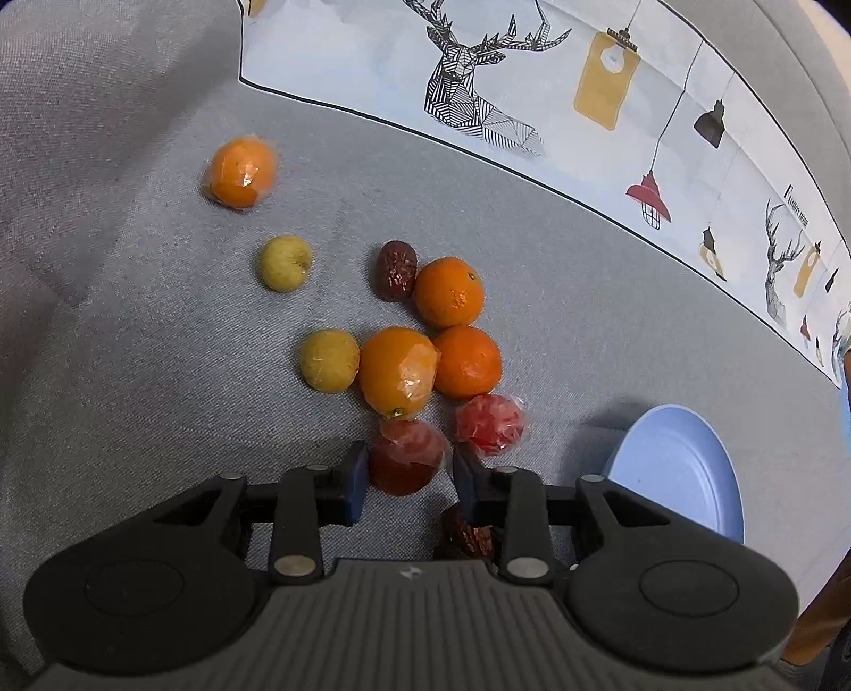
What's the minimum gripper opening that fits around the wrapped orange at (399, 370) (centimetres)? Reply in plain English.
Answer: 3 cm wide.
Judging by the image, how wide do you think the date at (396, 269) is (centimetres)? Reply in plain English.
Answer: About 2 cm, judging by the image.
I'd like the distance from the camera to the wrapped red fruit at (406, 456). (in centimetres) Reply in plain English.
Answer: It's 14 cm away.
